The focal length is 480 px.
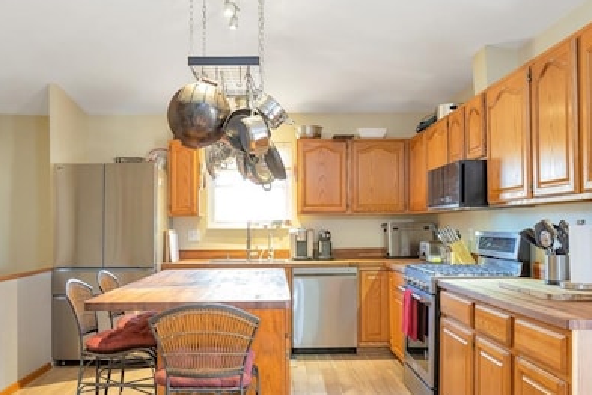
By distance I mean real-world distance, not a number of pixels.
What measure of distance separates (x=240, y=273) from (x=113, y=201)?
1564 millimetres

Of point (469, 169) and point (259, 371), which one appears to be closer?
point (259, 371)

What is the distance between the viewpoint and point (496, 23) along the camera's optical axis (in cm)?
338

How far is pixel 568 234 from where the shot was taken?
2.49 m

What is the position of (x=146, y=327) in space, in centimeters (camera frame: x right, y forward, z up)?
(-86, 267, -75)

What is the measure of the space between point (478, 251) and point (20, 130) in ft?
15.4

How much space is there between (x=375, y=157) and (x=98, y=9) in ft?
9.58

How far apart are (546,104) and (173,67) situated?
293cm

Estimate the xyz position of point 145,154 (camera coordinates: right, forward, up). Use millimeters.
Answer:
(-1651, 5173, 463)

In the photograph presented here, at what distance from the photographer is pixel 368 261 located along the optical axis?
15.7 ft

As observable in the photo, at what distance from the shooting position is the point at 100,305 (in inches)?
83.6

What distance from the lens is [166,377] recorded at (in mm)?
2035

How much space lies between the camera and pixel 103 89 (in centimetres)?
456

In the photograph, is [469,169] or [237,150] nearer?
[237,150]

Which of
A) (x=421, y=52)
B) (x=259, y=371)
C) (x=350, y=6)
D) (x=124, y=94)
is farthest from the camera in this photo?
(x=124, y=94)

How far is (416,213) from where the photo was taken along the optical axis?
5137 millimetres

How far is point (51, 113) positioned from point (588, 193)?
4302mm

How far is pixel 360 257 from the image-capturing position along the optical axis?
17.3ft

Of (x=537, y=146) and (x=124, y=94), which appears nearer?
(x=537, y=146)

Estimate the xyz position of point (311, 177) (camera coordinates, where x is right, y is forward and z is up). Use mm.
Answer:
(151, 4967, 205)

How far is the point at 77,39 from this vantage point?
372 cm

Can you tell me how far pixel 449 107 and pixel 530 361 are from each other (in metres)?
2.57

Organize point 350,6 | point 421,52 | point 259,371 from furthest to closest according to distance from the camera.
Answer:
1. point 421,52
2. point 350,6
3. point 259,371
